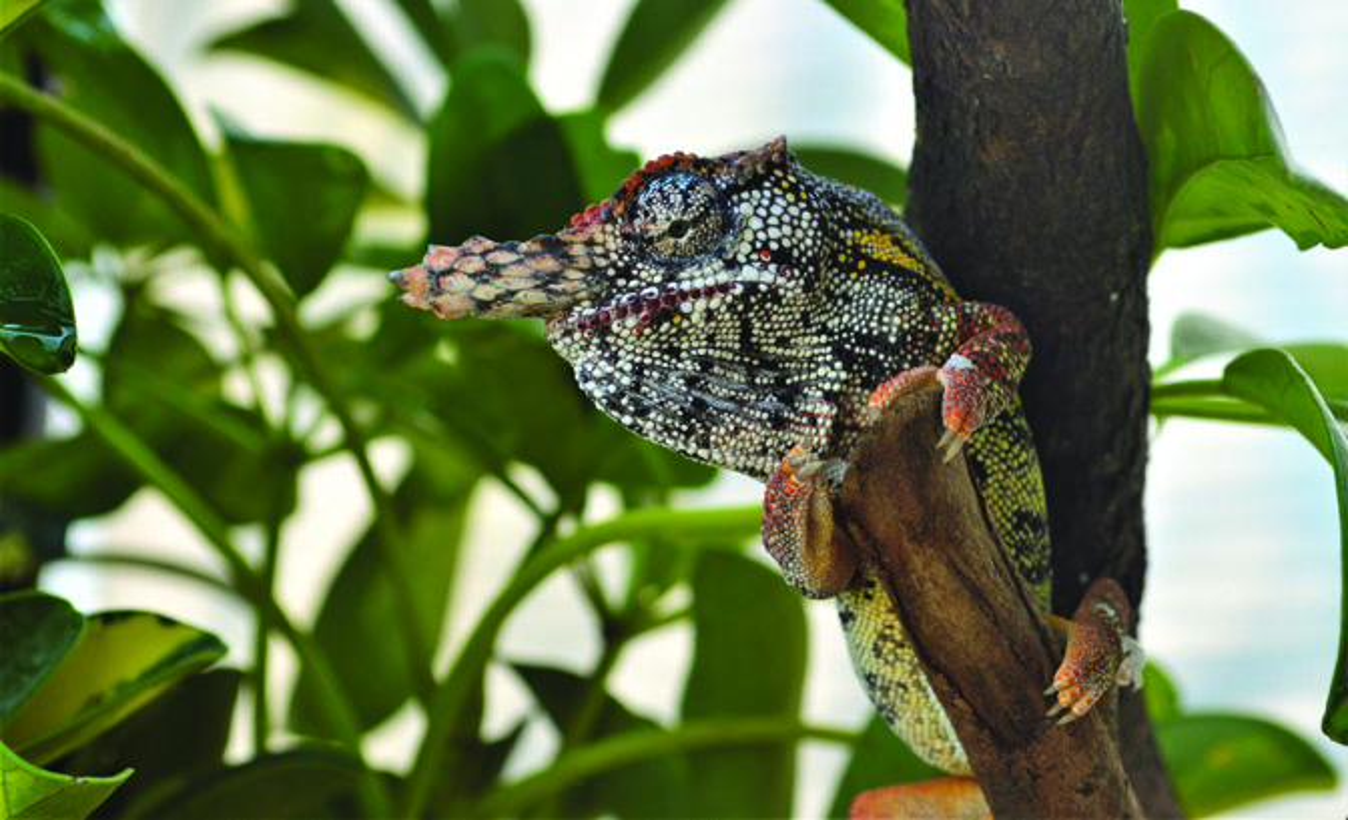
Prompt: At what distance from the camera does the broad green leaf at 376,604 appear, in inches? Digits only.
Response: 10.3

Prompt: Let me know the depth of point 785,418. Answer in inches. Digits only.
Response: 6.1

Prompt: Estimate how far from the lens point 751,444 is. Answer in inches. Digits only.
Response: 6.1

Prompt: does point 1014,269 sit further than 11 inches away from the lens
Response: no

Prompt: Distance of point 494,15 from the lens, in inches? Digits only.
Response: 10.4

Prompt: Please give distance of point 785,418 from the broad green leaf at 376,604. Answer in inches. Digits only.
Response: 4.9

